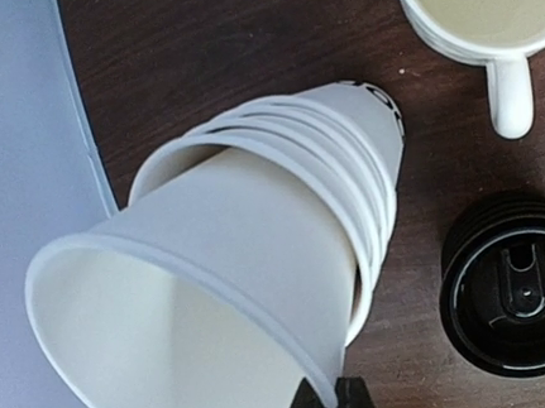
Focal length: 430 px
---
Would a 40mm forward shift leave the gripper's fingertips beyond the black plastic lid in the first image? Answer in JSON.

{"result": false}

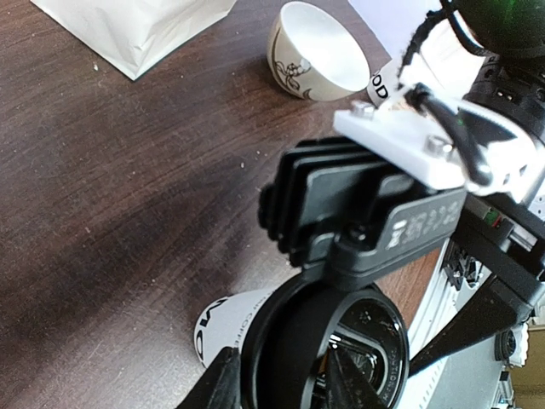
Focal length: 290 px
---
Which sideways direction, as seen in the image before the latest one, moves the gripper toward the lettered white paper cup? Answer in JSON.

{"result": "left"}

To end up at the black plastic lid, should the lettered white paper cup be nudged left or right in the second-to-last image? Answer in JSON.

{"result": "right"}

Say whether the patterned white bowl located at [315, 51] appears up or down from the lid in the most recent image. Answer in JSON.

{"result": "up"}

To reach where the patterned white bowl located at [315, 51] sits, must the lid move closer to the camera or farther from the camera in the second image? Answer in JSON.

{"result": "farther"}

